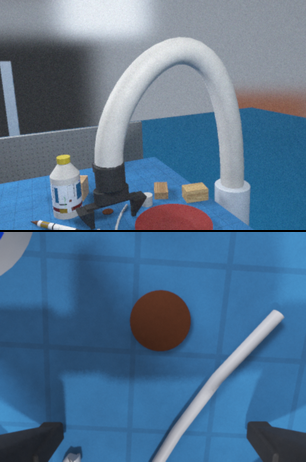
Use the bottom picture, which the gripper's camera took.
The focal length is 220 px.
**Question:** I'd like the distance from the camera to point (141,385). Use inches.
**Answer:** 4.0

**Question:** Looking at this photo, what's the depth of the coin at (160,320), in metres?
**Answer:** 0.093

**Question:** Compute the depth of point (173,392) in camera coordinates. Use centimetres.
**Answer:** 10.2

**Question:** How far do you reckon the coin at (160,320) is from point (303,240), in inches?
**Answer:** 2.6

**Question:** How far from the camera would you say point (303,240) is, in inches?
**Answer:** 3.5

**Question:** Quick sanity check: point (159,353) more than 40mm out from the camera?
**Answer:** Yes.

